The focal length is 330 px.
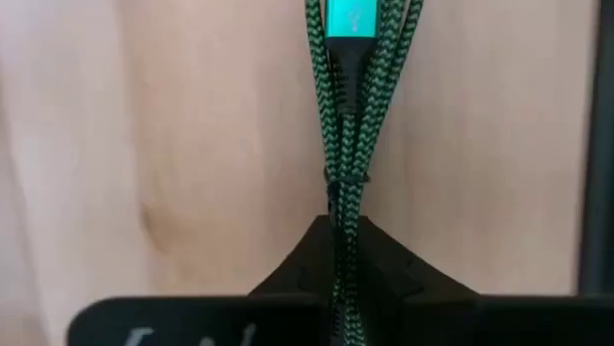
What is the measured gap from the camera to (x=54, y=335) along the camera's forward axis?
0.128 meters

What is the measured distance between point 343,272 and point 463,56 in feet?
0.252

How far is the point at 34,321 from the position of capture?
127 millimetres

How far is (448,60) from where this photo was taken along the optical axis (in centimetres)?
10.3

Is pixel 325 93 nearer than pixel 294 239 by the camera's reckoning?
Yes

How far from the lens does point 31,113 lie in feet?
0.378

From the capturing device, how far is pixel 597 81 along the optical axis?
0.100 meters

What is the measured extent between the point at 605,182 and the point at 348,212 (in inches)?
3.45

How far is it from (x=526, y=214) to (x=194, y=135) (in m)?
0.116

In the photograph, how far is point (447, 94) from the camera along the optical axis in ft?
0.342

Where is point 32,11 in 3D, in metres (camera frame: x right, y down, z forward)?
(-0.091, -0.054, 0.110)

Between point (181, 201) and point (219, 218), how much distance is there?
15 millimetres

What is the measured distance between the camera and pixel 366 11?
0.086 metres

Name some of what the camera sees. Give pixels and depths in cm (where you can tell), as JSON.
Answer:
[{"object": "teal plug", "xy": [351, 16], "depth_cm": 8.6}, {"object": "green braided USB cable", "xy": [344, 144]}]

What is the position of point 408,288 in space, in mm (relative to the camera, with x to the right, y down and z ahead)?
(19, 22, 60)

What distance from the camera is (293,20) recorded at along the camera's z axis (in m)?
0.104
